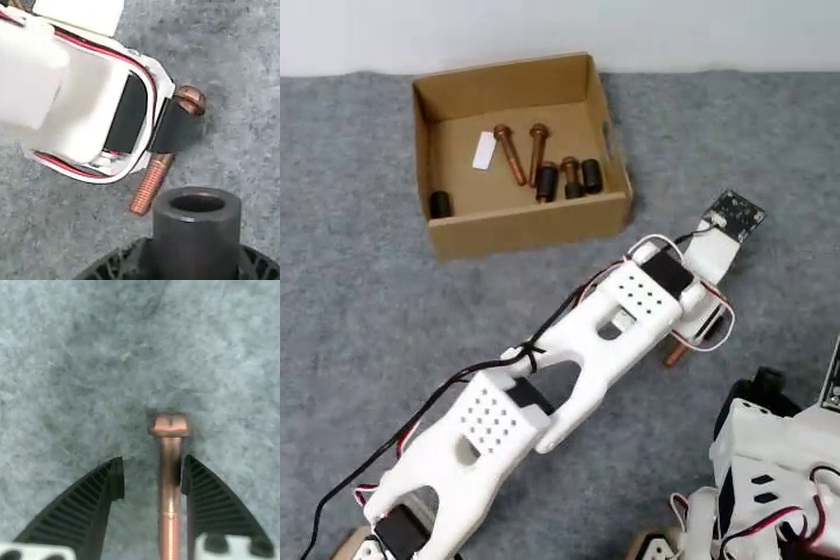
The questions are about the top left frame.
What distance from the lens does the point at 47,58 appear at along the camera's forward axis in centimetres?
18.7

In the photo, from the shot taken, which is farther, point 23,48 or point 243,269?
point 23,48

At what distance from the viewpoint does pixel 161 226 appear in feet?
0.389

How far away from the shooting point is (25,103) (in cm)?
18.7

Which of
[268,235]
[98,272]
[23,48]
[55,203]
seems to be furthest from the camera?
[55,203]

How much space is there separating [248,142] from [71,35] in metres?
0.123

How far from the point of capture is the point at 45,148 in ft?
0.714

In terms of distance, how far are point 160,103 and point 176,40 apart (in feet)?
0.384

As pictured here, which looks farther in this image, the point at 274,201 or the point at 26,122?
the point at 274,201

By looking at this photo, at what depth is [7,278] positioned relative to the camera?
290 mm

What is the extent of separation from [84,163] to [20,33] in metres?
0.057

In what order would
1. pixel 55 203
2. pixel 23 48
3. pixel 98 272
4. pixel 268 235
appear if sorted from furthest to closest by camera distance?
pixel 55 203 > pixel 268 235 > pixel 23 48 > pixel 98 272

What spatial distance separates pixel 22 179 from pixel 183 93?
0.102 meters

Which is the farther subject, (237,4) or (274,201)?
(237,4)

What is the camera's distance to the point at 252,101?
0.301m

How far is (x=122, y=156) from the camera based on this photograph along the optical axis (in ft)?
0.732

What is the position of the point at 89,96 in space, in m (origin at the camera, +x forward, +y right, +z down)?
(0.210, -0.019, -0.016)

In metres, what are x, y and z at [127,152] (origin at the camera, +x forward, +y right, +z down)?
(0.223, -0.005, 0.005)

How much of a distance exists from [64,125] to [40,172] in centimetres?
10.5

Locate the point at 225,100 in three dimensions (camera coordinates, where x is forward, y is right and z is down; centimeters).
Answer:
(30.5, 4.9, -2.3)

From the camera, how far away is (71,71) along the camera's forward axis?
8.30 inches

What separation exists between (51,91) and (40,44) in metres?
0.016

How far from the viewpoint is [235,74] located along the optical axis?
0.311 meters
